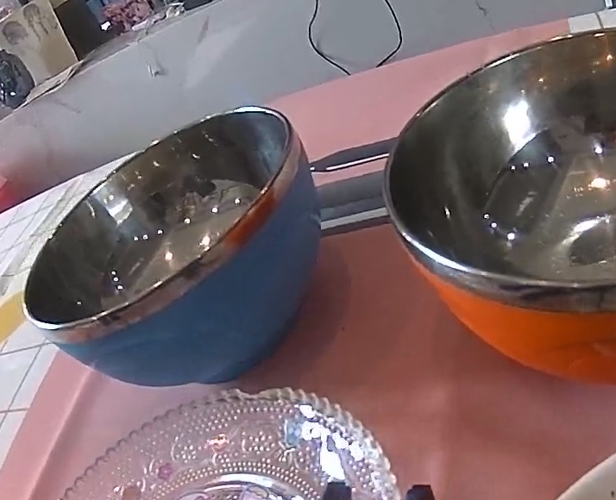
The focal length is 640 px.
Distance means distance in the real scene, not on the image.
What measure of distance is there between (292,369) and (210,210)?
7.4 cm

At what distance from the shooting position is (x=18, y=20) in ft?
5.793

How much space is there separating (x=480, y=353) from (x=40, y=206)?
1.532 feet

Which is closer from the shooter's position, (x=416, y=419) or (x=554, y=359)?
(x=554, y=359)

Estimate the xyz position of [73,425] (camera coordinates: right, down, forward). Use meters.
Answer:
(-0.110, 0.077, 0.278)

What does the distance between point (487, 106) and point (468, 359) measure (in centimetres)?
8.2

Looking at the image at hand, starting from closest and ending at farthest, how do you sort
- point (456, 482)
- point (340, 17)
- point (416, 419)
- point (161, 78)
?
point (456, 482), point (416, 419), point (340, 17), point (161, 78)

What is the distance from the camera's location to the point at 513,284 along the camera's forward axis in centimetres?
12.8

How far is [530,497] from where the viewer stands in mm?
158

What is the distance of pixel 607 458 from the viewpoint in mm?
155

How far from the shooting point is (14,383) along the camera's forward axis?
0.336 m

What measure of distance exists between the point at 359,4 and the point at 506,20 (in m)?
0.318

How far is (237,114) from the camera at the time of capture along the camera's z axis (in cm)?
26.8

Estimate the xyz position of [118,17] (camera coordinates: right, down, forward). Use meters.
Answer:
(-0.563, -0.693, 1.769)

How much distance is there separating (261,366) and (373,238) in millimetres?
74

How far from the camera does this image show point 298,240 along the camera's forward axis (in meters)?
0.220

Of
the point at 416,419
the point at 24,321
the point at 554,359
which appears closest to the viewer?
the point at 554,359

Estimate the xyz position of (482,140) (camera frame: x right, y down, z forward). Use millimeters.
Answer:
(54, -35, 196)

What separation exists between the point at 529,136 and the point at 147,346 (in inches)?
5.45

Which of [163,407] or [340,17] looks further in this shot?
[340,17]

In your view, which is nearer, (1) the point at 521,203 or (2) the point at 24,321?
(1) the point at 521,203

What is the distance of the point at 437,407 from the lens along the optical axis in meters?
0.195

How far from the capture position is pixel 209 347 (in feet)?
0.694
